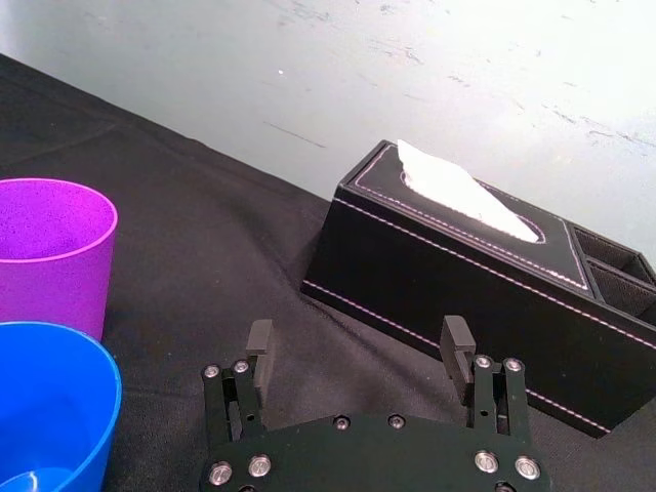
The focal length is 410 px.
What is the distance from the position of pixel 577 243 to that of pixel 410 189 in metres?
0.136

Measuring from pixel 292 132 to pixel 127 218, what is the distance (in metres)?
0.432

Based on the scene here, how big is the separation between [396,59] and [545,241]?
0.411m

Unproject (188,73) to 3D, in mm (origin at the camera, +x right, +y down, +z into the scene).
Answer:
(-255, -318, 710)

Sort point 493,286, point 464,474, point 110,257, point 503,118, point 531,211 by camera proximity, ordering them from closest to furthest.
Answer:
point 464,474, point 110,257, point 493,286, point 531,211, point 503,118

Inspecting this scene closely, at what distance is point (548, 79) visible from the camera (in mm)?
536

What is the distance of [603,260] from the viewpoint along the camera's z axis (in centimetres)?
33.6

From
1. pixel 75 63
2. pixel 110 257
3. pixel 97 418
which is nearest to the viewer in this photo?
pixel 97 418

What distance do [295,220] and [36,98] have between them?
310 millimetres

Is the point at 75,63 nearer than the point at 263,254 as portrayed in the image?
No

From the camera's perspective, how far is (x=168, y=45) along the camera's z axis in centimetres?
69.8

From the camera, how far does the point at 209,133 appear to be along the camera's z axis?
0.754 m

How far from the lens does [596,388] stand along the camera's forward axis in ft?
0.855

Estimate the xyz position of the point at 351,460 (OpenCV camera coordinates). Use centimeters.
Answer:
(0.5, 5.9, 11.4)

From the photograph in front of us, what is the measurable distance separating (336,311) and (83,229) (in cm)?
17.4

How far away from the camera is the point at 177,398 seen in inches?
8.34

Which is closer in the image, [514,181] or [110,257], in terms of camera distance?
[110,257]

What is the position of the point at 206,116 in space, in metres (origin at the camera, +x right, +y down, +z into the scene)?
(-0.230, -0.250, 0.739)

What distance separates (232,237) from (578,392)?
277 mm

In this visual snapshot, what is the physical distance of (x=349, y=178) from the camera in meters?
0.268

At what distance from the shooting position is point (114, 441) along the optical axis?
0.186 m

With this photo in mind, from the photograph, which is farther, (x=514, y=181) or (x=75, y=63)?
(x=75, y=63)

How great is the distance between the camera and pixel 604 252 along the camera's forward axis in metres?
0.334
